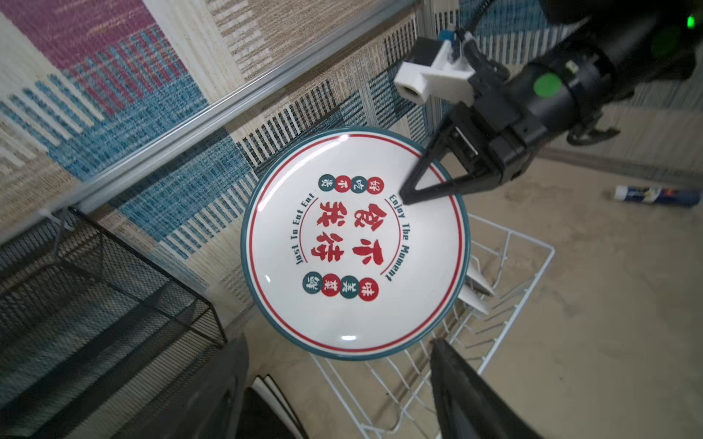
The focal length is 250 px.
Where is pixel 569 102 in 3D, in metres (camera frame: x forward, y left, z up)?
(0.167, -0.159, 0.070)

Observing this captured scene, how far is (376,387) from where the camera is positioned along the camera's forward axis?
15.66 inches

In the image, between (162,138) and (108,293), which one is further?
(108,293)

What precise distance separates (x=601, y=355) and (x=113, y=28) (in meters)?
0.77

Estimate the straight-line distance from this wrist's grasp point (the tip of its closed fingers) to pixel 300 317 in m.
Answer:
0.12

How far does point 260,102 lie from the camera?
0.48m

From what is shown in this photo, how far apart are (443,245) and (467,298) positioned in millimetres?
144

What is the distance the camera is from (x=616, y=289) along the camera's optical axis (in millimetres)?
375

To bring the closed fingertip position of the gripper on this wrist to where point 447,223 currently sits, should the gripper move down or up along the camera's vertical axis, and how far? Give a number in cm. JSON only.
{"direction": "up", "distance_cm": 4.2}

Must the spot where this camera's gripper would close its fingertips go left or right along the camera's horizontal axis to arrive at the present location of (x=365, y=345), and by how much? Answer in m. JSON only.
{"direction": "right", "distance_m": 0.023}

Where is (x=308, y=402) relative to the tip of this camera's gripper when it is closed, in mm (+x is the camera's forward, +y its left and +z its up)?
(325, 49, -253)

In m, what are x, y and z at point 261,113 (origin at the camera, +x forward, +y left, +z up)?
(0.489, 0.152, 0.183)

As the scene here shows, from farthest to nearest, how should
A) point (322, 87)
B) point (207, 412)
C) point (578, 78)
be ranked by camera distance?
point (322, 87), point (578, 78), point (207, 412)

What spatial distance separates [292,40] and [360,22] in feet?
0.46

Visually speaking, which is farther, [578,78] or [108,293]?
[108,293]

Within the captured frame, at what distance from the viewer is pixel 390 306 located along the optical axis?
20.3cm

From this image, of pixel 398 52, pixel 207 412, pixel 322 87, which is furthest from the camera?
pixel 398 52

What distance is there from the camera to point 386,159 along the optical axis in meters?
0.24

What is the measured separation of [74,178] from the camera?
35.5 centimetres

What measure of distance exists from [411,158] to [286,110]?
36.6 centimetres

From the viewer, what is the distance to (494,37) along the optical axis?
1.827ft

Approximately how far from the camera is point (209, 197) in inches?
19.08

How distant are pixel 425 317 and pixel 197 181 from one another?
44.5 cm

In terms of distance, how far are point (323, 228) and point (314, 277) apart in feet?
0.14

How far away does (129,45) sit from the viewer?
0.34m

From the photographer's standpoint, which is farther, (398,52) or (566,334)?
(398,52)

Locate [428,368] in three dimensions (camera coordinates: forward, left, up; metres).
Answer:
(0.391, -0.145, -0.233)
